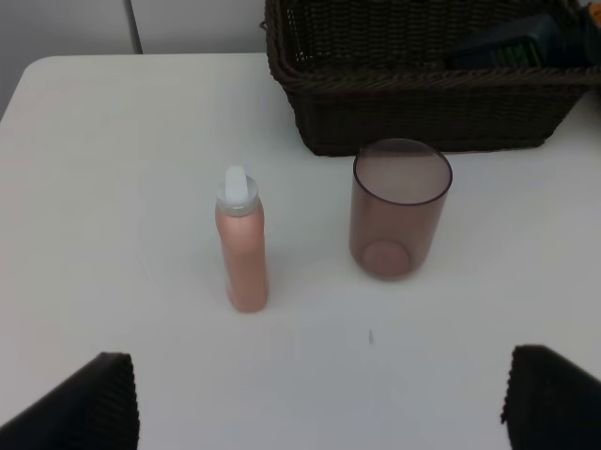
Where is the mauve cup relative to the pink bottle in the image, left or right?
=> right
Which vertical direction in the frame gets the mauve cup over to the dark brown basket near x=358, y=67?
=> up
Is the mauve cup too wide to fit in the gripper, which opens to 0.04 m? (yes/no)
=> yes
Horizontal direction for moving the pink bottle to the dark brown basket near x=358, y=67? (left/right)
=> right
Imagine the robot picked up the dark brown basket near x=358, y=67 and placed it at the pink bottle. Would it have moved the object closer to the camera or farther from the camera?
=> closer
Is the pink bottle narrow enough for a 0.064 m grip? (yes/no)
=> yes
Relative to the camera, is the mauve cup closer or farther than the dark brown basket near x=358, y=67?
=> closer
